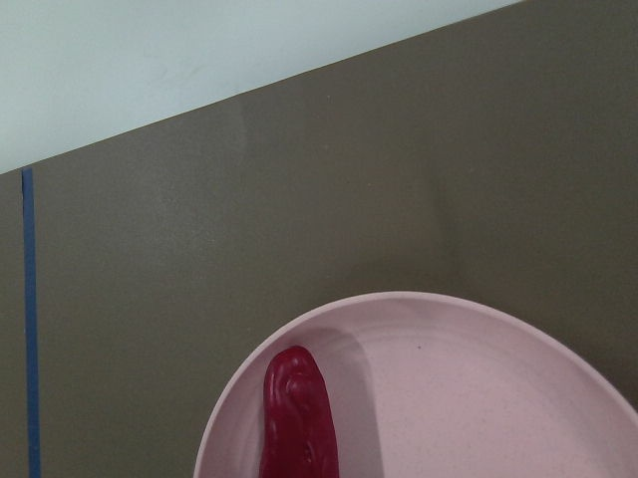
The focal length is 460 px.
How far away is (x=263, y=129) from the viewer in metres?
0.27

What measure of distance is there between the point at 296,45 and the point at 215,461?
0.30m

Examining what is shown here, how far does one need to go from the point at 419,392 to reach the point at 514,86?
0.15 m

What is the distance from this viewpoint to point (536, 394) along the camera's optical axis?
19.1cm

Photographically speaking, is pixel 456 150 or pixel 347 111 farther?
pixel 347 111

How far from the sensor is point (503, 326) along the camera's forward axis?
18.5cm

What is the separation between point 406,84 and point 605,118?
9.3cm

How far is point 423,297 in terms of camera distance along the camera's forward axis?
0.19m

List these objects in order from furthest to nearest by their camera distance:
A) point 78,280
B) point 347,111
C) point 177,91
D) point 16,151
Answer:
point 16,151 → point 177,91 → point 78,280 → point 347,111

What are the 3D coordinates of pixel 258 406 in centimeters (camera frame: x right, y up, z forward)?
(-2.9, -8.1, 22.5)

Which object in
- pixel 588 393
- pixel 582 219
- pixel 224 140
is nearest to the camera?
pixel 588 393

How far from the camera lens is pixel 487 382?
7.89 inches

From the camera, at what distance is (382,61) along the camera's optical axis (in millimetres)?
245

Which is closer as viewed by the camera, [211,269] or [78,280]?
[211,269]

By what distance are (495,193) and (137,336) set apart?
0.22 meters

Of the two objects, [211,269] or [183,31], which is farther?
[183,31]

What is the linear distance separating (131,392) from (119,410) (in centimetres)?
1.4

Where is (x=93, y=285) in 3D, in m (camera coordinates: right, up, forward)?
(-0.145, -0.028, 0.297)

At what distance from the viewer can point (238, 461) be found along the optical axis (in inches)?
8.97

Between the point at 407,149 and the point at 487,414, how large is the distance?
12.9cm

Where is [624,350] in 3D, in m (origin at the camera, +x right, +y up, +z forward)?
(0.126, -0.045, 0.191)

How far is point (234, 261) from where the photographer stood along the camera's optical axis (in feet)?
0.86

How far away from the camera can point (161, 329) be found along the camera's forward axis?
27.4cm
